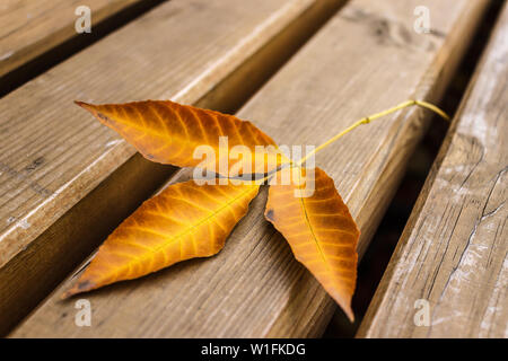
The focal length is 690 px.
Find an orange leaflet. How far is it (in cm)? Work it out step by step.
Location: (191, 137)
Edges: (76, 103), (279, 159)
Size in the image = √((279 − 76)² + (159 − 103)²) = 211 px
Real size ≈ 8.3 cm
Depth = focal length × real size / size in the image = 690 × 8.3 / 211 = 27.1 cm
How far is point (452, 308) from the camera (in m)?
0.258
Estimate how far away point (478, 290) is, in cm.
26.4
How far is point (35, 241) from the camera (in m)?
0.272
